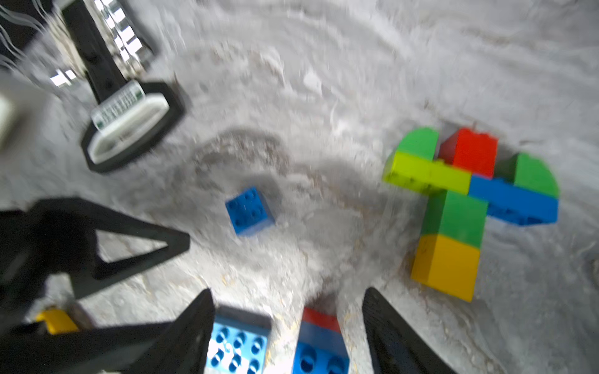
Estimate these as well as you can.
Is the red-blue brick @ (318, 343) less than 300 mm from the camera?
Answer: Yes
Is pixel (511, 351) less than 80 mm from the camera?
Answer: No
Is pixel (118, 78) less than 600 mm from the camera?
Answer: Yes
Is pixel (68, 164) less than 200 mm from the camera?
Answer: No
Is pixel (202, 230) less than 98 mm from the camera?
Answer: No
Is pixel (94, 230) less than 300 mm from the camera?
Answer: Yes
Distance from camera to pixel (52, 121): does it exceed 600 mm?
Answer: No
